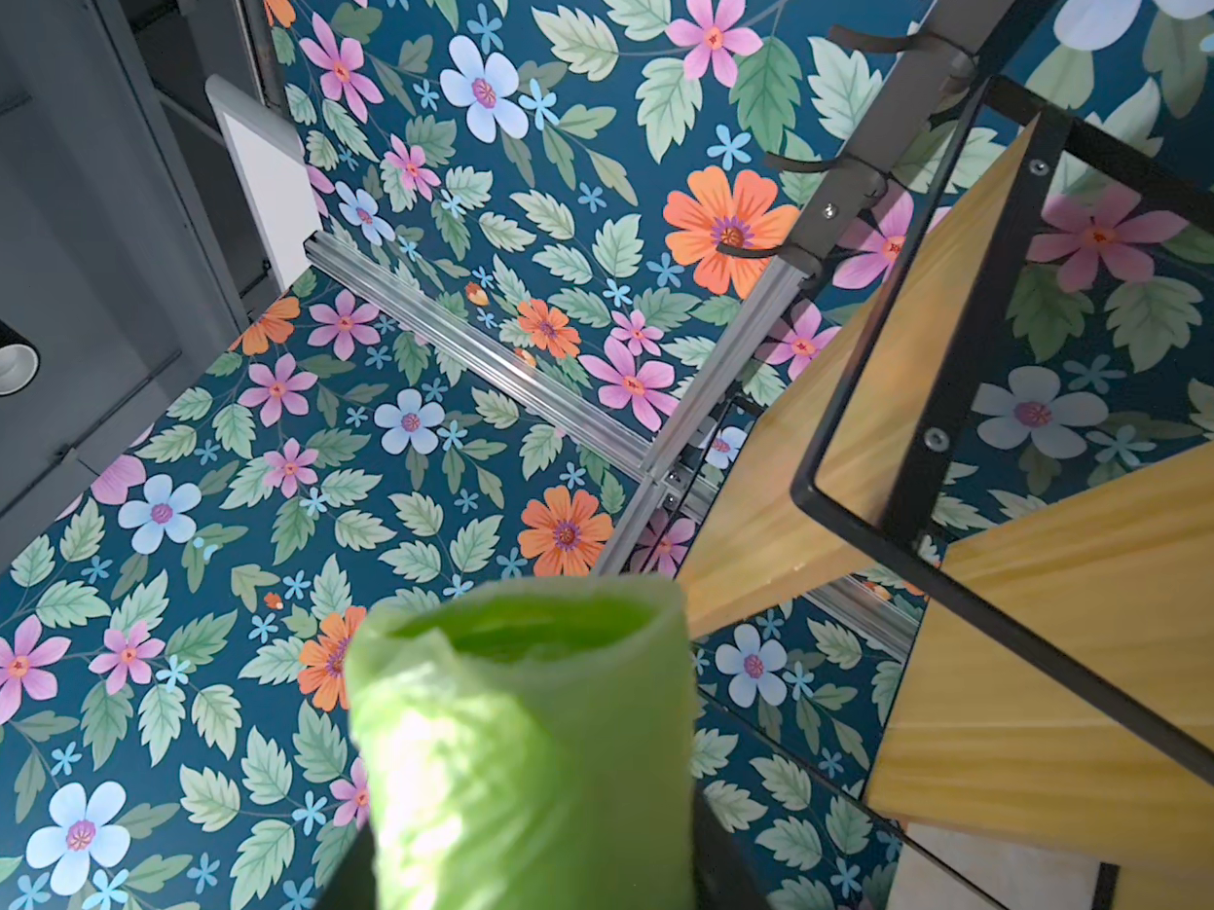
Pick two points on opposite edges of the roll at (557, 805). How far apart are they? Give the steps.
Real size: about 3.5 cm
Endpoints: (372, 805), (691, 805)
Size in the image = 691 - 372 = 319 px
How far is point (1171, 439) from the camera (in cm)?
46.4
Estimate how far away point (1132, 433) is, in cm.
47.7
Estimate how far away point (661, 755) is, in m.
0.070
